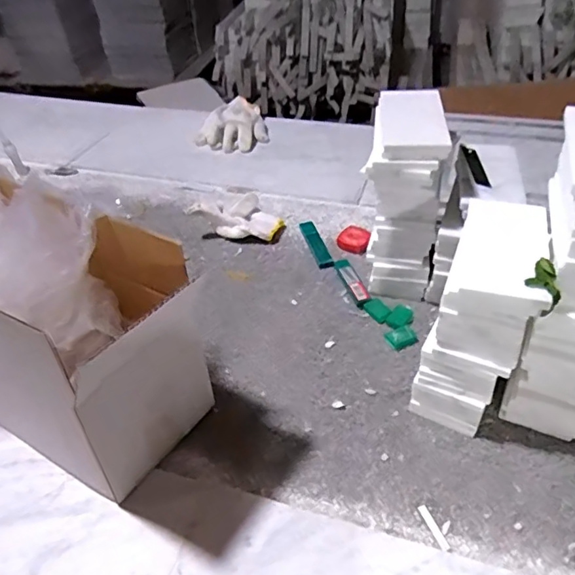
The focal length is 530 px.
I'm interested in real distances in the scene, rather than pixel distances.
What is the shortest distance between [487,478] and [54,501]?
1.469 feet

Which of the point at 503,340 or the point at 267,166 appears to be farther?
the point at 267,166

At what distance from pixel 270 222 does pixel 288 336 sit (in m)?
0.277

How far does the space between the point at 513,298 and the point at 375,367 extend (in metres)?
0.248

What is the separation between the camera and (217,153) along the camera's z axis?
1.157m

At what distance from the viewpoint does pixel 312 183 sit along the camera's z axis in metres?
1.089

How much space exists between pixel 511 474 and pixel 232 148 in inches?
33.85

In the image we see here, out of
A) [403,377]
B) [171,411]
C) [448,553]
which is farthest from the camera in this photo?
[403,377]

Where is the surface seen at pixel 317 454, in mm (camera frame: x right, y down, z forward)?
(33, 182, 579)

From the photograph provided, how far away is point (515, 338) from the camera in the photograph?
489 mm

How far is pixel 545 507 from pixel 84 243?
20.64 inches

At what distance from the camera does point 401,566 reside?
0.477 m

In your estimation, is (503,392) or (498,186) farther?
(498,186)

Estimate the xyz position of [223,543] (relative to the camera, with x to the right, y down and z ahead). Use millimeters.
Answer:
(-62, 250, 517)

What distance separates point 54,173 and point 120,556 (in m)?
0.855

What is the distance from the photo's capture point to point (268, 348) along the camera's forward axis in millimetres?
700

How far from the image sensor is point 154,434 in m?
0.556

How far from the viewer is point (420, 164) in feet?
2.046

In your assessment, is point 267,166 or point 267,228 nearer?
point 267,228

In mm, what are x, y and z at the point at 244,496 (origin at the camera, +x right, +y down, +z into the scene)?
(-44, 214, 543)

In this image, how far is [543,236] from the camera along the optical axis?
0.509m

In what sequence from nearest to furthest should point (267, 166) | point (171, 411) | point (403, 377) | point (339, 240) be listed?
point (171, 411) < point (403, 377) < point (339, 240) < point (267, 166)

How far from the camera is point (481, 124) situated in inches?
46.58
